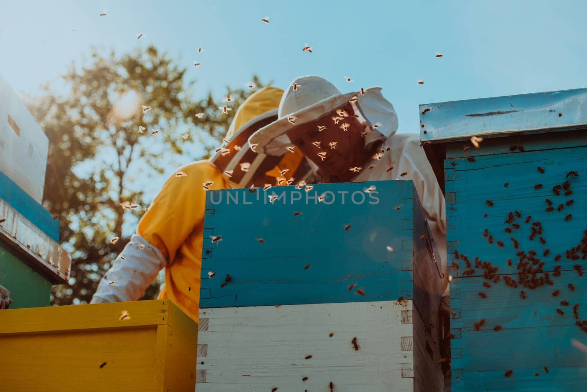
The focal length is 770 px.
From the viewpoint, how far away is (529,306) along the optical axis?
2.76 metres

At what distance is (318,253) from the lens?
2951 mm

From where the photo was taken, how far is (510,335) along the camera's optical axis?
8.93 ft

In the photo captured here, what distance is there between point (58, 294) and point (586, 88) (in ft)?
30.2

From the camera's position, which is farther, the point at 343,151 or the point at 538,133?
the point at 343,151

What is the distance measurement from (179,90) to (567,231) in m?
10.6

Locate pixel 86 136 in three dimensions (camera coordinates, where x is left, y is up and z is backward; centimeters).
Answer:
(332, 96, -1230)

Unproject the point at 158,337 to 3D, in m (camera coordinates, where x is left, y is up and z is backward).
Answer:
(0.53, -0.56, -3.03)

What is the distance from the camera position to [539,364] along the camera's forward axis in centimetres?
267

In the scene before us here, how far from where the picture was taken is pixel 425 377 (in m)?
3.05

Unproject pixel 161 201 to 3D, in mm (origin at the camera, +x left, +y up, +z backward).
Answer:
(834, -32, -4867)

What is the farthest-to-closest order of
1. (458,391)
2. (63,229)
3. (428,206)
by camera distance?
(63,229)
(428,206)
(458,391)

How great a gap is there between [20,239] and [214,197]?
152 cm

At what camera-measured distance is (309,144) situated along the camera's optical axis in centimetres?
483

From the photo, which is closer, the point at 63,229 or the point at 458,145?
the point at 458,145

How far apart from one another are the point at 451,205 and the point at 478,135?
31 cm

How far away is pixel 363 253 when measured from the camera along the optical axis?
2912 millimetres

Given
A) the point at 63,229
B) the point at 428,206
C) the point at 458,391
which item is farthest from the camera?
the point at 63,229

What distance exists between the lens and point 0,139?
4293 millimetres

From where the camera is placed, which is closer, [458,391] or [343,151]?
[458,391]

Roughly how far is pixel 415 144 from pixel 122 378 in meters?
2.39

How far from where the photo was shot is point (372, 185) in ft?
9.87

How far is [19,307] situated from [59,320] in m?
1.14
